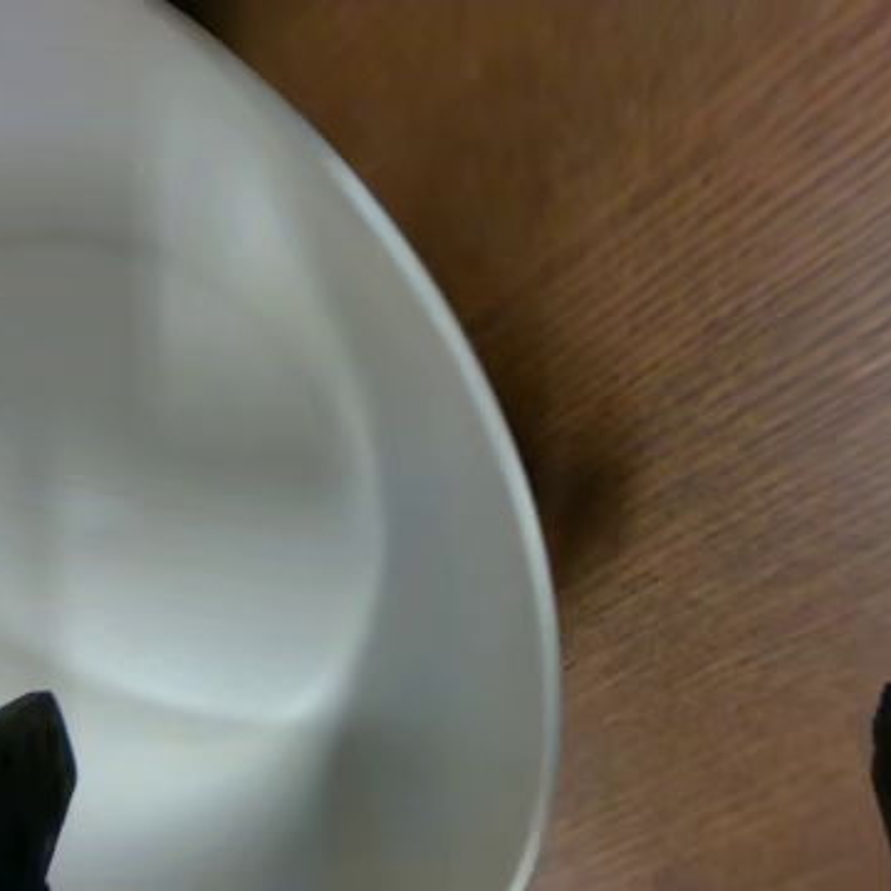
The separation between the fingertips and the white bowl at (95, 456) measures 4.3 in.
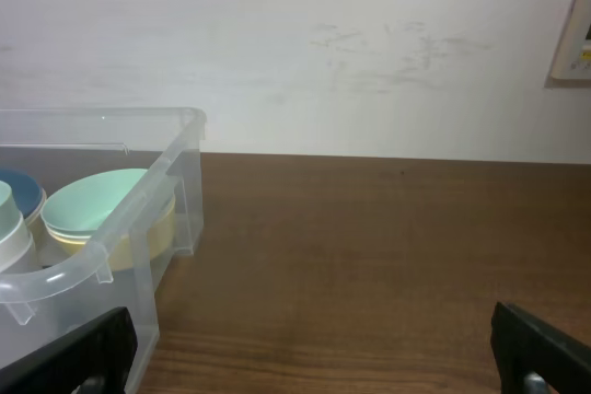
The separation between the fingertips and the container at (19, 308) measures 6.5 in.
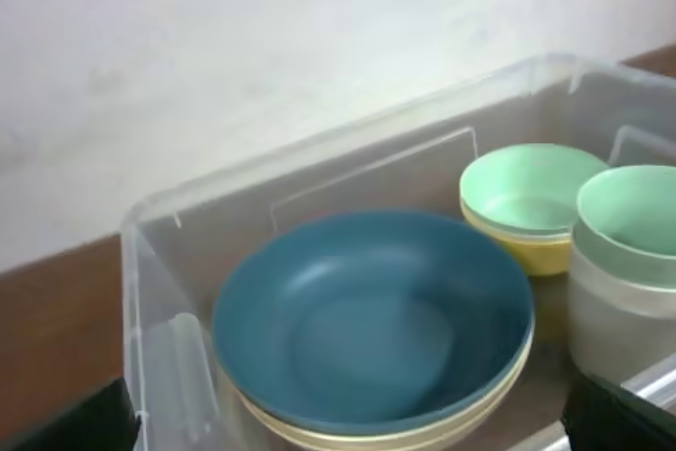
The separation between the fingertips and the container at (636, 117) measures 14.3 in.
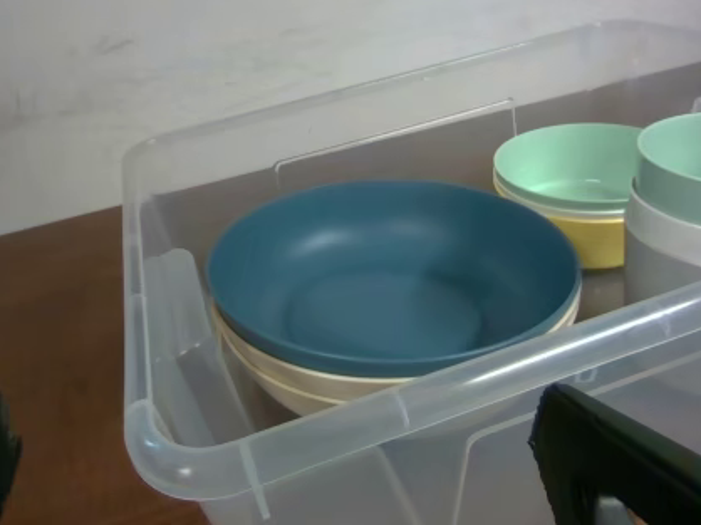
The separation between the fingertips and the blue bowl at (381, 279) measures 11.2 in.
